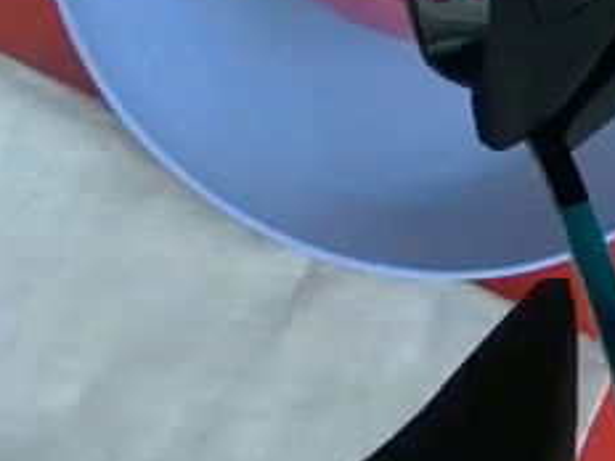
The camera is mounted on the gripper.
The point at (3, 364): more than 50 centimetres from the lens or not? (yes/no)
no
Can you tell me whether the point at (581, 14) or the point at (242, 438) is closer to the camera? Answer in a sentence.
Looking at the point at (581, 14) and the point at (242, 438), what sits nearer the lens is the point at (581, 14).
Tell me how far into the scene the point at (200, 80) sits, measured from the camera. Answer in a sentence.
The z-distance from the camera to the point at (200, 80) is 29.9 centimetres.
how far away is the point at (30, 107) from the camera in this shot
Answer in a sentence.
The distance between the lens and the point at (30, 107) is 28.6 centimetres.
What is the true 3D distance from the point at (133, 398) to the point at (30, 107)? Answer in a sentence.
The distance from the point at (133, 398) to the point at (30, 107) is 9.4 centimetres.
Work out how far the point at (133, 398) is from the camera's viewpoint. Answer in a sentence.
In camera coordinates, the point at (133, 398) has a depth of 28.0 centimetres.
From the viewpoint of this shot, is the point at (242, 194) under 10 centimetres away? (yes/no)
no
